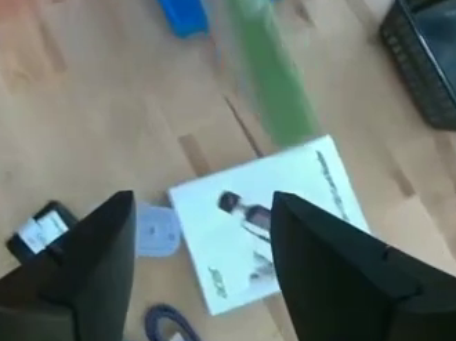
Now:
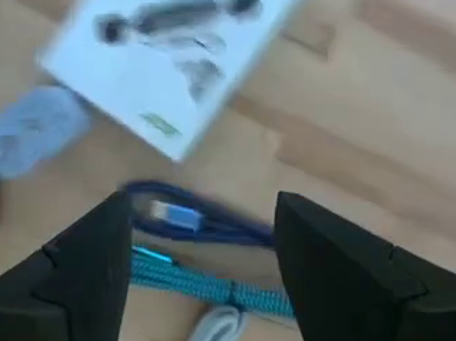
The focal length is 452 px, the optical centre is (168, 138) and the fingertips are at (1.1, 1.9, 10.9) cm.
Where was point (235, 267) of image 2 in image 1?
out of view
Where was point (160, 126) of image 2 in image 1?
[218, 285]
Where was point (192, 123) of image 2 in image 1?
[238, 296]
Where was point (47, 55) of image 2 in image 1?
[177, 190]
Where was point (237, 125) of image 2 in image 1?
[263, 317]
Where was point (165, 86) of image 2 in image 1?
[237, 260]
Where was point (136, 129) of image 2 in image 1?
[201, 274]
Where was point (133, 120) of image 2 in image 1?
[202, 267]
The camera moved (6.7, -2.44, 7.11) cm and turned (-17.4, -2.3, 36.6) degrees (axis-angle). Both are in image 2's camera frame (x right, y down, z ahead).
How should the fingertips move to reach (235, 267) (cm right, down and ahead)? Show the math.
Same point in image 1: out of view, so can't triangulate
Depth ≈ 24.0 cm
Right of the camera = (x − centre x) × depth / focal length = (235 − 168) × 24.0 / 452 = 3.6 cm
Down from the camera = (y − centre y) × depth / focal length = (267 − 138) × 24.0 / 452 = 6.8 cm
From the fingertips = (right, down, depth) − fingertips = (3.6, 6.8, 24.0) − (1.1, 1.9, 10.9) = (2.5, 4.9, 13.1) cm
Would closing now pinch that exact spot? no
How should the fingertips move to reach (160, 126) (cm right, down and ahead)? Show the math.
Same point in image 1: (218, 285)
Lens distortion: small
Without the rotation = (218, 285) rotated by (17.4, 2.3, -36.6) degrees = (267, 90)
Parallax in x = 267 − 160 = 107 px
Pixels from centre = 267 − 168 = 99 px
Depth = (focal length × move right − pixels from centre × move ahead) / parallax = (452 × 6.7 − 99 × 7.11) / 107 = (3028.4 − 703.89) / 107 = 2324.51 / 107 = 21.7 cm
Right of the camera = (x − centre x) × depth / focal length = (160 − 168) × 21.7 / 452 = -0.4 cm
Down from the camera = (y − centre y) × depth / focal length = (126 − 138) × 21.7 / 452 = -0.6 cm
From the fingertips = (right, down, depth) − fingertips = (-0.4, -0.6, 21.7) − (1.1, 1.9, 10.9) = (-1.5, -2.5, 10.8) cm
Would closing now pinch that exact spot? no
